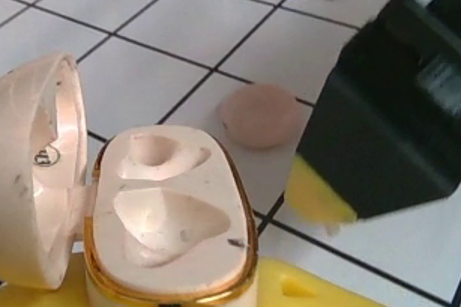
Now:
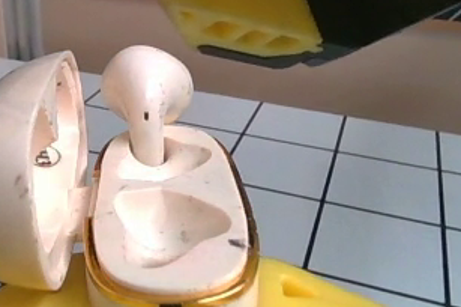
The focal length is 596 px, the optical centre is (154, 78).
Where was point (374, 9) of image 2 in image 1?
moved
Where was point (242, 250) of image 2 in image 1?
on the gripper
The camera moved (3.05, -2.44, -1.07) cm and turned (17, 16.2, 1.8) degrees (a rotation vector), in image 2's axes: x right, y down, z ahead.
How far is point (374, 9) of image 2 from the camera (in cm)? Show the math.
Match in image 1: it moved, so can't triangulate
Depth by eye ≈ 19.0 cm
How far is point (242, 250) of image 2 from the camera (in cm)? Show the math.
Match in image 1: it moves with the camera, so can't triangulate
Depth by eye ≈ 7.2 cm
